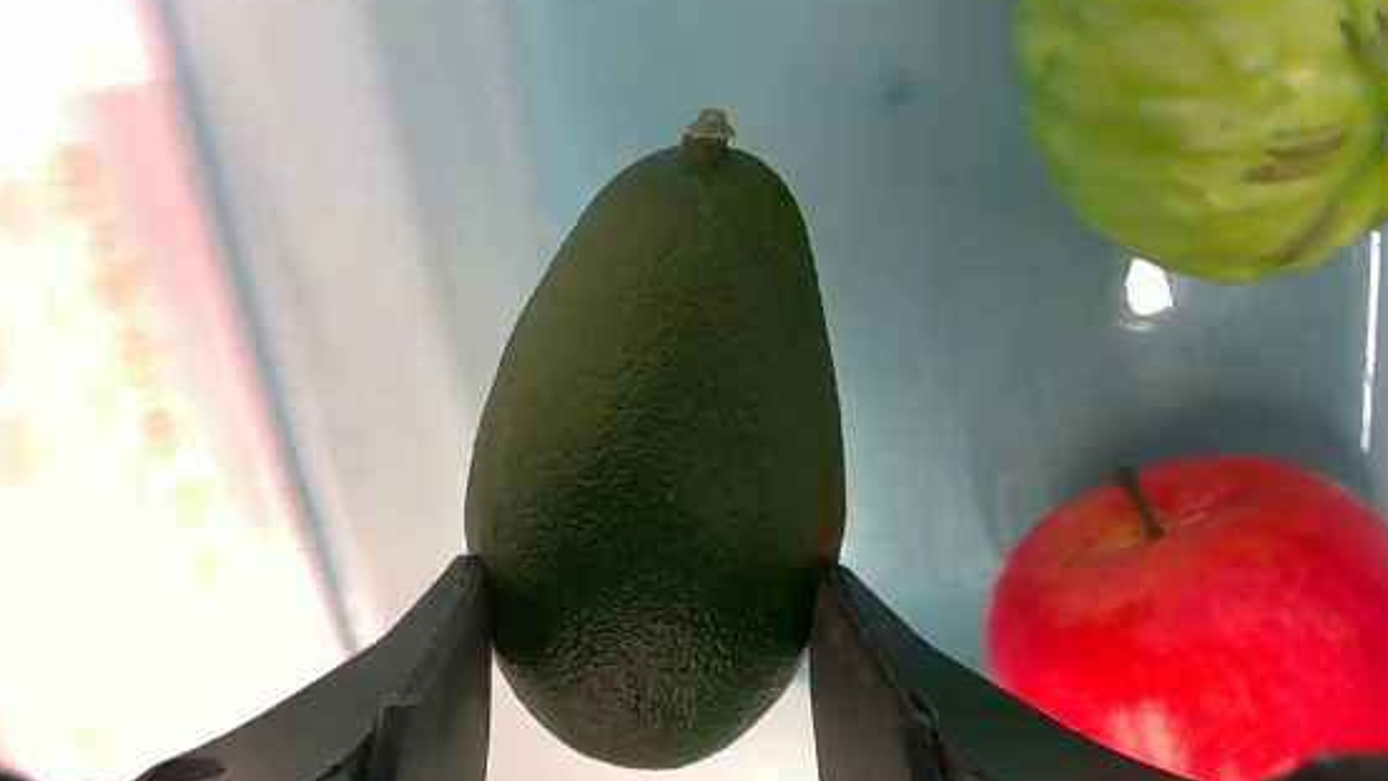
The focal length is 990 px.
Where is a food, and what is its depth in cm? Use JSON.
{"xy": [653, 483], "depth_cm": 12.6}
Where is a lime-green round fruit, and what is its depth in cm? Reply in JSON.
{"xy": [1241, 26], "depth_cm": 13.4}
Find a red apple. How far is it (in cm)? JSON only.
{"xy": [1218, 616], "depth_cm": 16.4}
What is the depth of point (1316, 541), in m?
0.17
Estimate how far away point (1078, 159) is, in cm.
15.7
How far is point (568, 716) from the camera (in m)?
0.14
